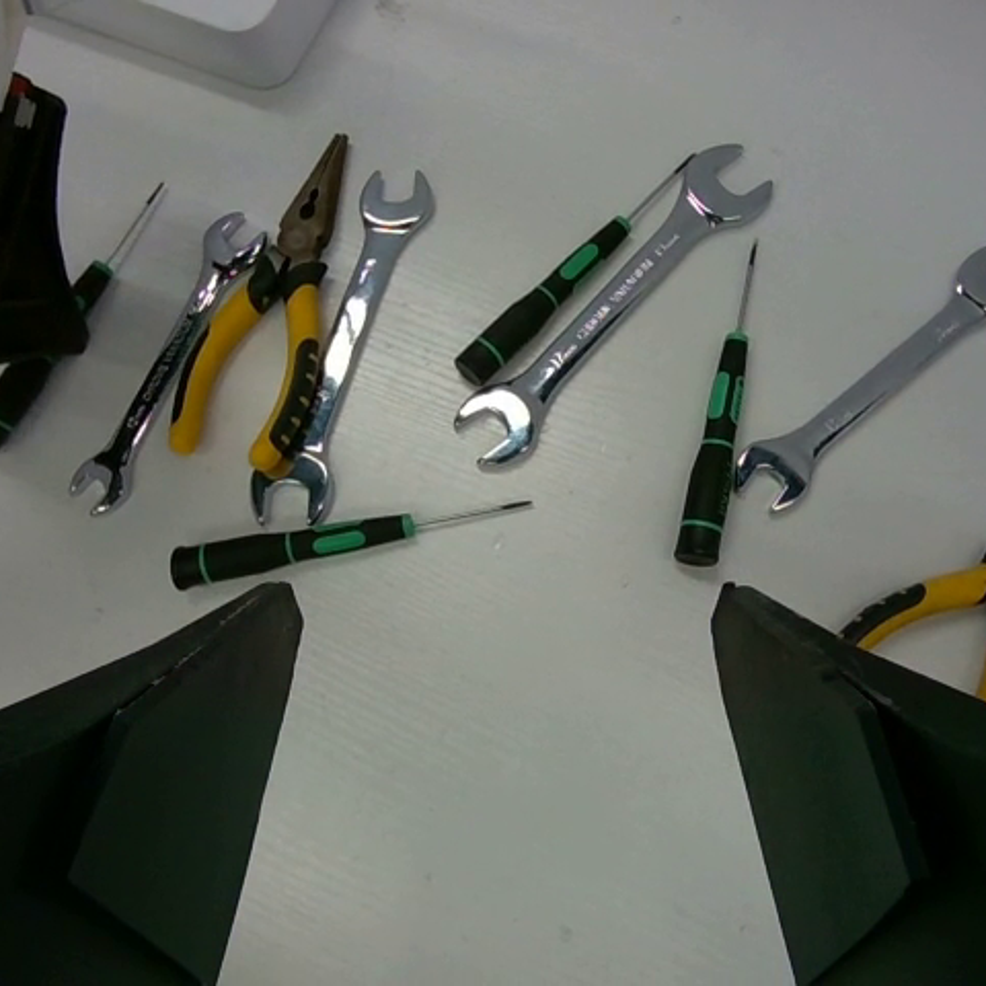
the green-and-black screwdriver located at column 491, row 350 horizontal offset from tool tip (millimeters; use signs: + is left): 5
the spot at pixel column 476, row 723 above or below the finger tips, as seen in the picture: below
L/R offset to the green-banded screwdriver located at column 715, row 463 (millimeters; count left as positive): -83
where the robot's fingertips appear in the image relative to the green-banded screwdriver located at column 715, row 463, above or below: below
